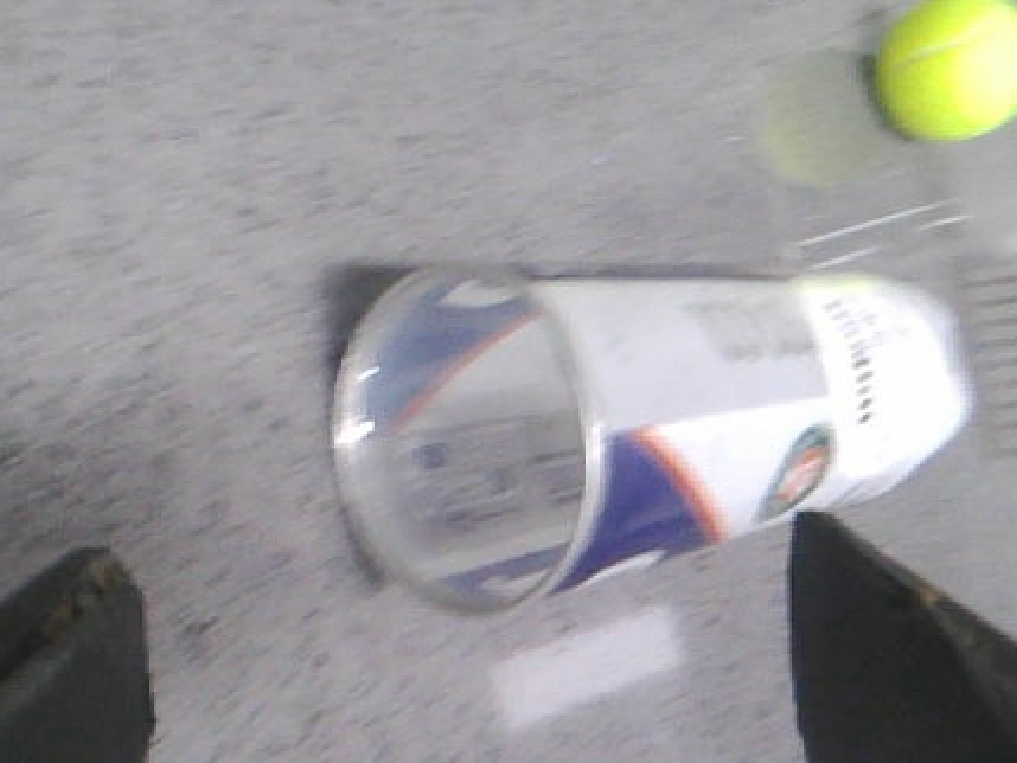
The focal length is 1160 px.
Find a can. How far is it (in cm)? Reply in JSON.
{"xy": [693, 408], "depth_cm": 22.9}
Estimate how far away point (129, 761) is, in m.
0.108
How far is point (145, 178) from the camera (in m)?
0.255
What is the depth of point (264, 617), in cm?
25.0
